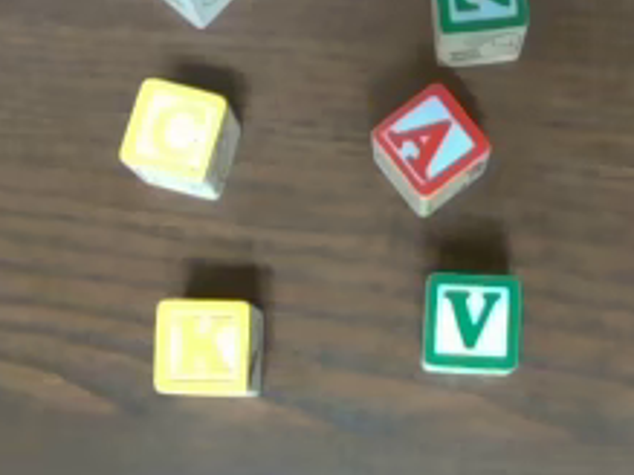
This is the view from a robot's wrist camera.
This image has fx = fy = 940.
Which of these is closer to the viewer: the surface at (x=59, y=140) or the surface at (x=427, y=363)? the surface at (x=427, y=363)
how far away is the surface at (x=7, y=195) from the camera in this shot 0.353 meters
Let me know the depth of the surface at (x=325, y=444). 0.324 meters
